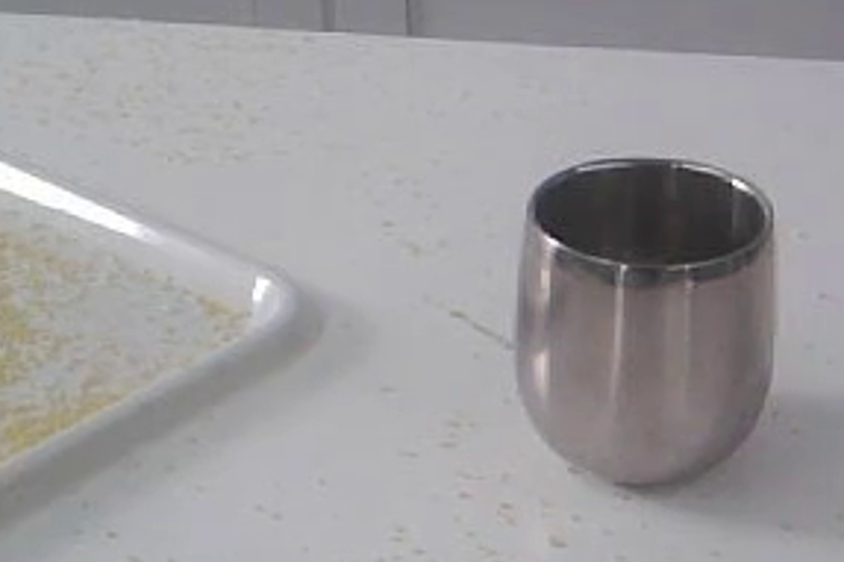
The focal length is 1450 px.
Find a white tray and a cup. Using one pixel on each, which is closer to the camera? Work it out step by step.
White tray: at (160, 304), depth: about 53.2 cm
Cup: at (645, 295), depth: about 39.9 cm
Comparison: 39.9 < 53.2
Closer: cup
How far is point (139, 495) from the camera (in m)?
0.447
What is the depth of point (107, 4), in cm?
91.5
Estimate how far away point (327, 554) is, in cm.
42.5
